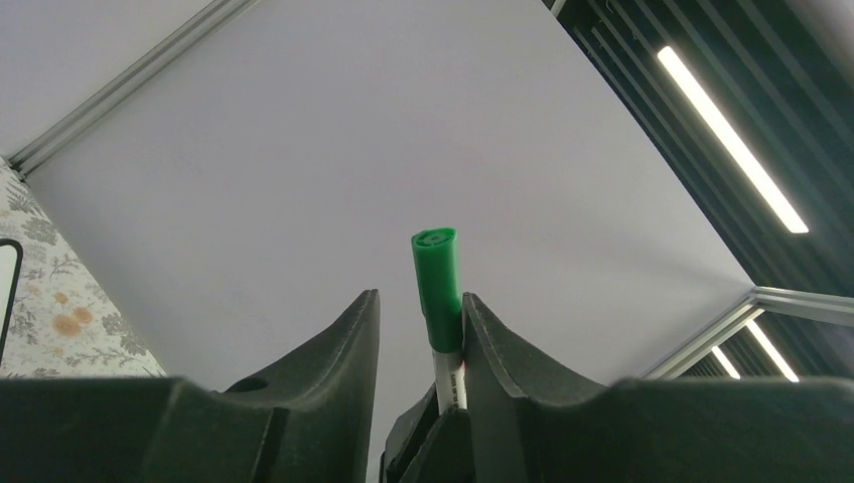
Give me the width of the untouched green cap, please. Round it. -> 0.01m
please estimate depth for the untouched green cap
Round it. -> 0.11m
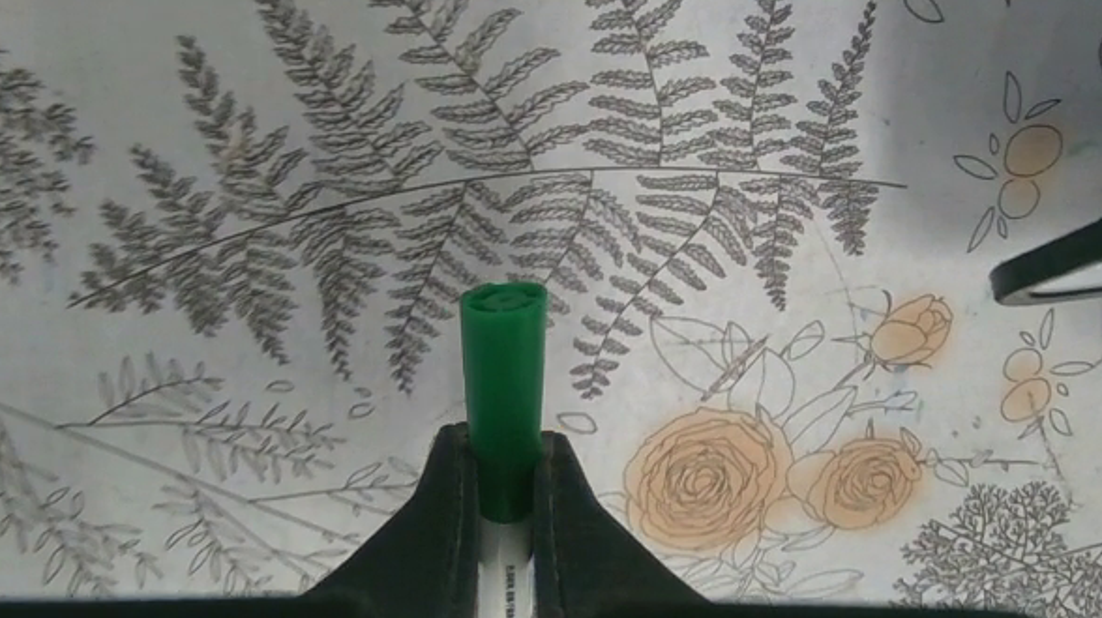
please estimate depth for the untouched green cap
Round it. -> 0.11m
